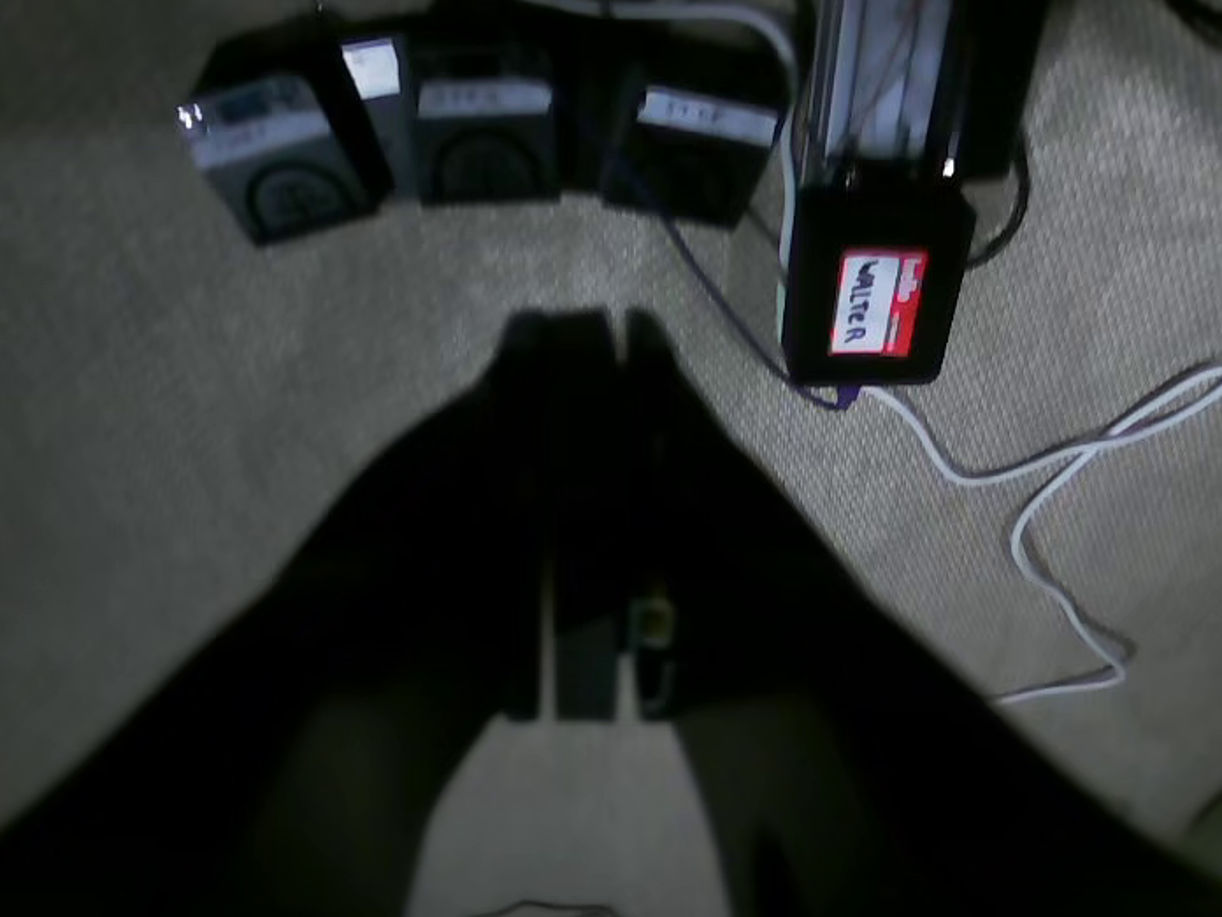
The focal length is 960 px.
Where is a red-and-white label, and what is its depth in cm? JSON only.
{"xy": [878, 296], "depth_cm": 57.8}
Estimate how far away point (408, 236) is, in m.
0.669
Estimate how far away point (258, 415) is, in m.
0.774
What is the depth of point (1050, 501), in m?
0.794
